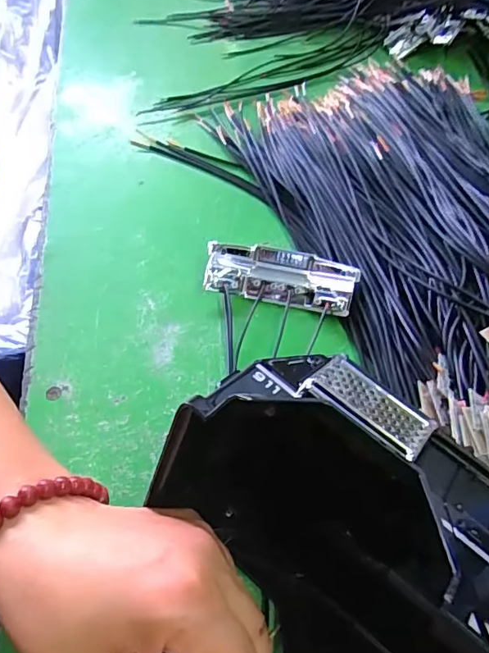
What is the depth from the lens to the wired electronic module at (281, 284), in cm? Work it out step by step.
Edge pixels: (206, 261), (355, 290)
True span across the view ≈ 10.2 cm
Span in pixels = sqrt((355 - 206)^2 + (290 - 261)^2) = 152 px
Focal length ≈ 510 px
Depth = focal length * true span / span in pixels = 510 * 10.2 / 152 = 34.2 cm
